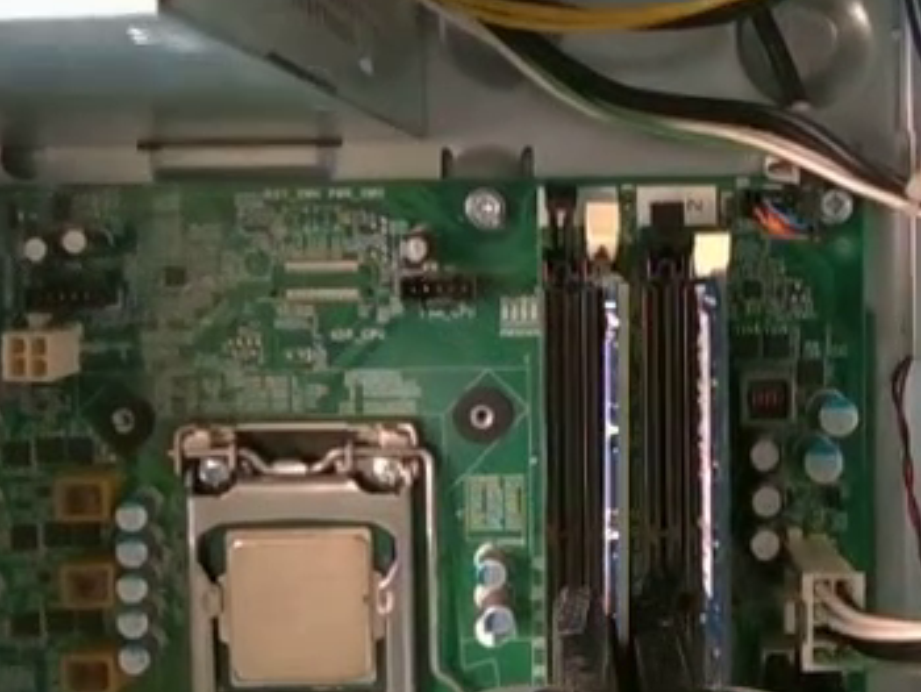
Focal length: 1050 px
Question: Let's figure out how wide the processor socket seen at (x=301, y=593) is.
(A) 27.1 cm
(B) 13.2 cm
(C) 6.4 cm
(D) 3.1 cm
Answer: D

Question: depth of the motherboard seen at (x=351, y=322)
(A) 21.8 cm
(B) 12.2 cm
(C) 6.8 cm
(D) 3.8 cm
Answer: A

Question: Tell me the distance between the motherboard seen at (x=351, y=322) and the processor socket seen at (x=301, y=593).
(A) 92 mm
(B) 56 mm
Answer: B

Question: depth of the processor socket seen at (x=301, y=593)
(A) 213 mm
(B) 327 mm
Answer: A

